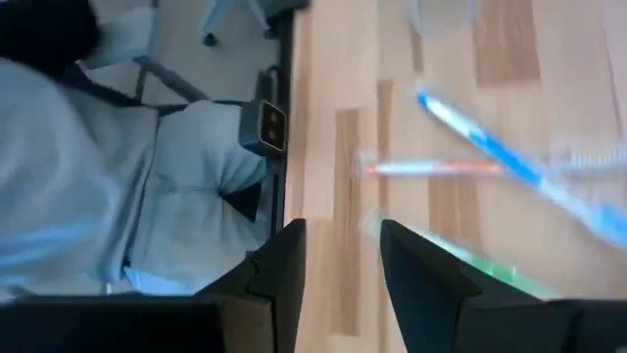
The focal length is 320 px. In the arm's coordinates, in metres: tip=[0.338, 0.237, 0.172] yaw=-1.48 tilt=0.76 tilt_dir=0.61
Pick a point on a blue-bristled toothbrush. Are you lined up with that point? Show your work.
Blue-bristled toothbrush: at (602, 219)
Going straight down, the gripper lands at: (418, 253)
Error right in the image ≈ 0.122 m
Error up in the image ≈ 0.019 m
Image right, in the arm's axes = (cos(yaw), sin(yaw)) = (cos(-1.48), sin(-1.48)) = (0.091, -0.996)
Image up, in the arm's axes = (-sin(yaw), cos(yaw)) = (0.996, 0.091)
Move = error right × image right + error up × image up = 0.122 × (0.091, -0.996) + 0.019 × (0.996, 0.091) = (0.030, -0.120) m
Goal = tip + move = (0.338, 0.237) + (0.030, -0.120) = (0.368, 0.117) m
Length of the move = √(0.030² + (-0.120)²) = 0.124 m
Lined up (within 0.02 m)? 0.124 ≥ 0.02, so no
